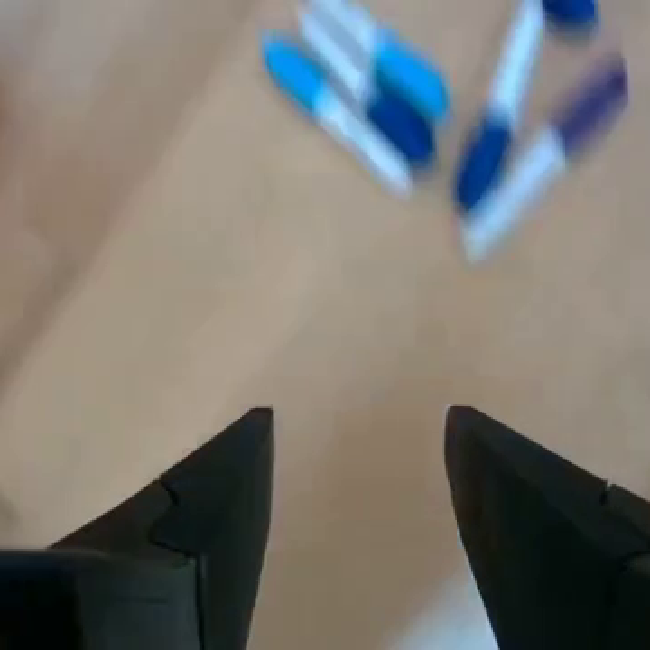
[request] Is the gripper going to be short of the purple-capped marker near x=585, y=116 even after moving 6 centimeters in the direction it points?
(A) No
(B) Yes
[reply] (B) Yes
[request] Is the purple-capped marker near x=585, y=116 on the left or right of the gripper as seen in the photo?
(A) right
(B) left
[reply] (A) right
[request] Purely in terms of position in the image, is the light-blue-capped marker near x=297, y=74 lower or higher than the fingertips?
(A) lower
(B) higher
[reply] (B) higher
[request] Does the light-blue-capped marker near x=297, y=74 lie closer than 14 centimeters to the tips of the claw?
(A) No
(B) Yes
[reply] (A) No
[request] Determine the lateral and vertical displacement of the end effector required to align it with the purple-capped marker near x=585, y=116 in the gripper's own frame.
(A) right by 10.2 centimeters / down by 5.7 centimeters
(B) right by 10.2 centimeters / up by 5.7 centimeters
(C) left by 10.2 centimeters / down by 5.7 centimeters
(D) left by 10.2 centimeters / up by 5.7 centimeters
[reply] (B) right by 10.2 centimeters / up by 5.7 centimeters
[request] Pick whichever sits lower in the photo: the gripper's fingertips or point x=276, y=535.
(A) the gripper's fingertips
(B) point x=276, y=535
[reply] (B) point x=276, y=535
